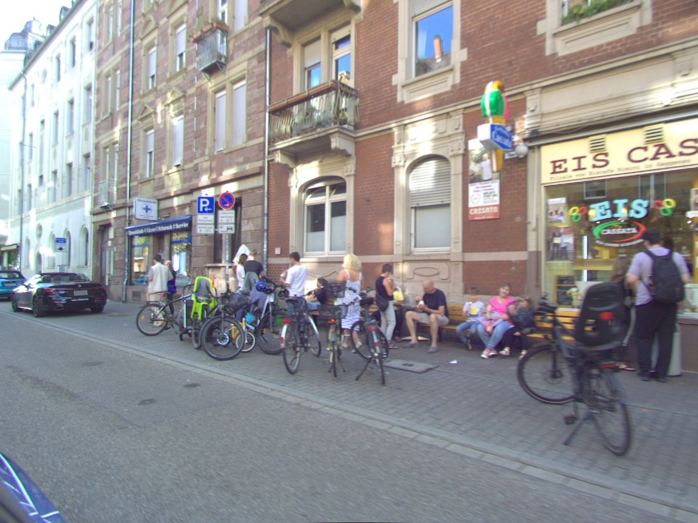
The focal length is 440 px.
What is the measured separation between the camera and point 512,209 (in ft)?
24.8

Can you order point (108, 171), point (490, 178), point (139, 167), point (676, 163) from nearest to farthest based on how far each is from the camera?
point (676, 163), point (490, 178), point (139, 167), point (108, 171)

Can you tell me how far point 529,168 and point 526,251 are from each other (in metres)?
1.38

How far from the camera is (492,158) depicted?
7.84 meters

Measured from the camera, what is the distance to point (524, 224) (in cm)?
741

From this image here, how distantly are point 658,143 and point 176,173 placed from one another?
590 inches

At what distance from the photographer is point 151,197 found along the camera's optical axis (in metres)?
17.4

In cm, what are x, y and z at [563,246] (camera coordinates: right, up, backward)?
(349, 24, -697)

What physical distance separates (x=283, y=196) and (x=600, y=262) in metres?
7.81

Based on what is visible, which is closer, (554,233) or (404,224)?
(554,233)

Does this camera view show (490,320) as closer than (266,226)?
Yes

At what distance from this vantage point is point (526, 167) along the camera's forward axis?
741 cm

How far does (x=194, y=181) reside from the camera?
14972mm

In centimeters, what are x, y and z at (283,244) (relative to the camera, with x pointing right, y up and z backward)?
(-176, 45, -1189)

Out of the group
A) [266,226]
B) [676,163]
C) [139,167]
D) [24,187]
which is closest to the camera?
[676,163]

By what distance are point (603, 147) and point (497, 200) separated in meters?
1.80

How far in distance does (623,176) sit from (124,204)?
18.7m

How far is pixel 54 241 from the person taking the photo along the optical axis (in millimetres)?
23438

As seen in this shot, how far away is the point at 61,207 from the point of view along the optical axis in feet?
85.1

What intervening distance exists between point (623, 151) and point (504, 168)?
69.0 inches

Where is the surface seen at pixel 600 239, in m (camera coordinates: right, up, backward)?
(3.91, 0.33, -6.65)

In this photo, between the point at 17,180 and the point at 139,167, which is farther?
the point at 17,180

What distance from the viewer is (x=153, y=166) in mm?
17663
